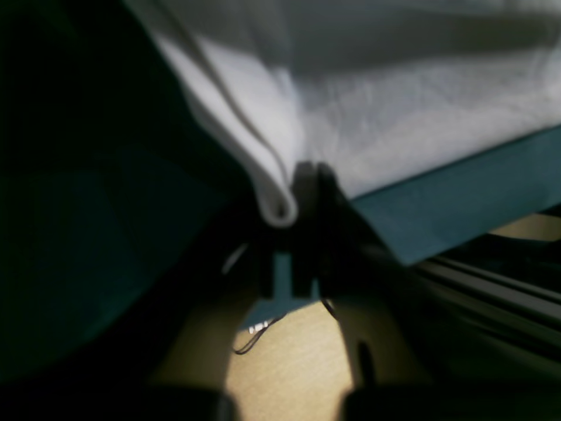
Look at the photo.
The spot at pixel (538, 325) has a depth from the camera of 23.0 cm.
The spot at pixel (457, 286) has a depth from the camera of 29.4 cm.
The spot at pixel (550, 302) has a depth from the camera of 24.7 cm.
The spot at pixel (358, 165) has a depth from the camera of 13.7 cm.
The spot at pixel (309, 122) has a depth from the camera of 13.0 cm.
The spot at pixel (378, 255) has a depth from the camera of 7.1 cm.
